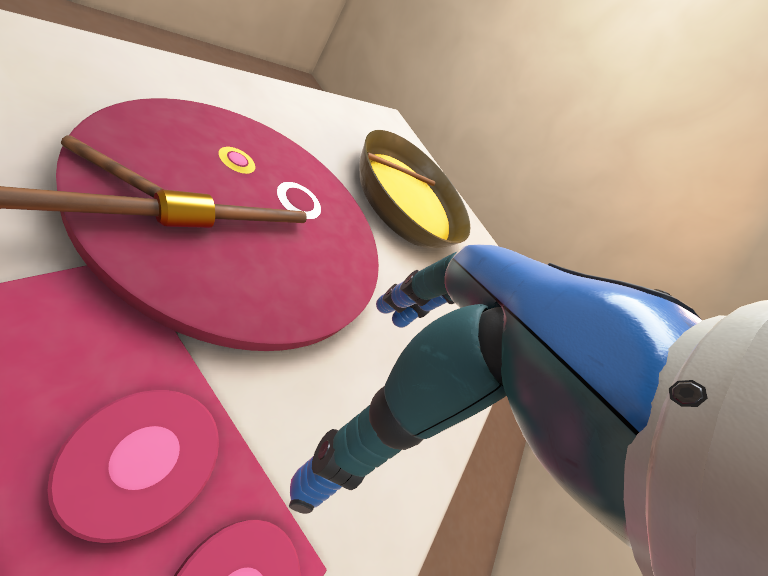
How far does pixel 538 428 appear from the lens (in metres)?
0.063

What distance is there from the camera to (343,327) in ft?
1.999

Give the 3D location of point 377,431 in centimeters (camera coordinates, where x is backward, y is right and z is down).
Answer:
(-10.1, -0.2, 4.9)

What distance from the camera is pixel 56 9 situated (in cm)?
141.9

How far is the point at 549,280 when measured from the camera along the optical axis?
0.077 meters

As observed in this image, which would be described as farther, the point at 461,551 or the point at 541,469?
the point at 541,469

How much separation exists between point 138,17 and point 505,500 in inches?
134.81

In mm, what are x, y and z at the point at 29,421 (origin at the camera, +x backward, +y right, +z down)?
(-323, -385, 145)

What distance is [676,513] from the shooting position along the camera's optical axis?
0.038m

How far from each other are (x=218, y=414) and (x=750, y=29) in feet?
8.339

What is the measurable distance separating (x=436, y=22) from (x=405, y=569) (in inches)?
110.01

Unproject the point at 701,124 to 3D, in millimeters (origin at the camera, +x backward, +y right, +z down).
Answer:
(-1542, 1645, -847)

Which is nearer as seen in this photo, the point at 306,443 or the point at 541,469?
the point at 306,443

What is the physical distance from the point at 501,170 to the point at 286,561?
7.620 feet

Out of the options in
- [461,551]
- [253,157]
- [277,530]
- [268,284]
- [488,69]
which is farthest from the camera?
[488,69]

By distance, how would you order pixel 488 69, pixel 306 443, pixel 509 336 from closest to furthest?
1. pixel 509 336
2. pixel 306 443
3. pixel 488 69

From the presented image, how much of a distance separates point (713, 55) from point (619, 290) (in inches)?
93.29

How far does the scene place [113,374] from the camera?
383mm

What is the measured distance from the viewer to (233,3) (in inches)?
75.21

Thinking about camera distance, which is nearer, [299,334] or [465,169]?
[299,334]

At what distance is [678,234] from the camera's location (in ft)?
5.663

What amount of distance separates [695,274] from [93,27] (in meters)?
3.517

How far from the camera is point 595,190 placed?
187.1 centimetres
